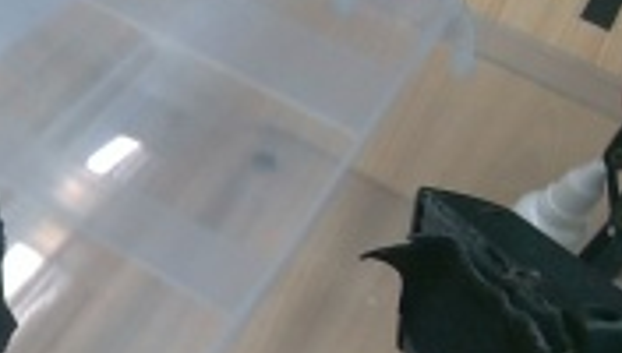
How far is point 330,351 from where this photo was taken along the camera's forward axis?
0.342 metres

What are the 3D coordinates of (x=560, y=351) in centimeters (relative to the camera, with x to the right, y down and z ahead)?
(2.4, 1.8, 8.1)

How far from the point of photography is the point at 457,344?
100mm

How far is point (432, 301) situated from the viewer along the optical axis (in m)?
0.106

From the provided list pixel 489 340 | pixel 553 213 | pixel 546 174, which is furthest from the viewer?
pixel 546 174

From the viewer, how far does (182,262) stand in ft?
1.149

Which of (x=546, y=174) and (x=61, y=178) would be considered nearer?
(x=61, y=178)

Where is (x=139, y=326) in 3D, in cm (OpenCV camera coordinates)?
(-7.4, 6.5, 32.2)

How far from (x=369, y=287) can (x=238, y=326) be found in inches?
2.72

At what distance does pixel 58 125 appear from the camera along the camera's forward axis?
383 millimetres

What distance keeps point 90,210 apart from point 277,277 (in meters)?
0.094

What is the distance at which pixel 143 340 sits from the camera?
0.318m

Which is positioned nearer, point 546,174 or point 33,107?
point 33,107

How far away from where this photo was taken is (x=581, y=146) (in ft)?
1.558

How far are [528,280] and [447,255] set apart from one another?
0.61 inches

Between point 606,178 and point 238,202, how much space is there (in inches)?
6.22

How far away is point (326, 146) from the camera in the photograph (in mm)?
423

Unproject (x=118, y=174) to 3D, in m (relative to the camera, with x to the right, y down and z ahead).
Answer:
(-0.095, -0.001, 0.374)

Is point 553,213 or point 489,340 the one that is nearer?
point 489,340

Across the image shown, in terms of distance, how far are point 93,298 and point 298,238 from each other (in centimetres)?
10.4

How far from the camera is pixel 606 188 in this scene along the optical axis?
33.2 cm

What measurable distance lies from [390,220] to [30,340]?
190 mm

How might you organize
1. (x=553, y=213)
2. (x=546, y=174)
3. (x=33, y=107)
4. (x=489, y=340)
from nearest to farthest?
1. (x=489, y=340)
2. (x=553, y=213)
3. (x=33, y=107)
4. (x=546, y=174)
